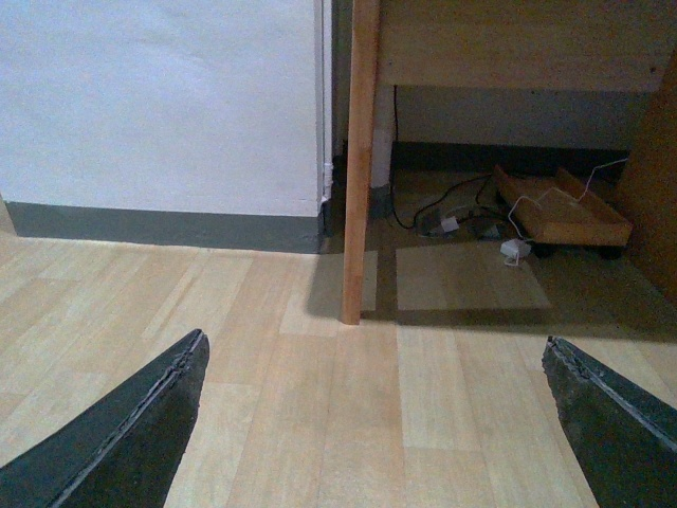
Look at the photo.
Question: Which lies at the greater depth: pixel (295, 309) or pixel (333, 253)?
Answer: Pixel (333, 253)

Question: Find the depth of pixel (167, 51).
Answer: 35.2 inches

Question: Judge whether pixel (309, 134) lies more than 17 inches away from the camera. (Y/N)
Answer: Y

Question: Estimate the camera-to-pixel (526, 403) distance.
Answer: 28.6 inches

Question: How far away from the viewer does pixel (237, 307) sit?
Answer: 37.4 inches

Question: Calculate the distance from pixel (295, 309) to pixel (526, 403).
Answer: 19.5 inches

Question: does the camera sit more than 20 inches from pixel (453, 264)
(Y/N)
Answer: Y

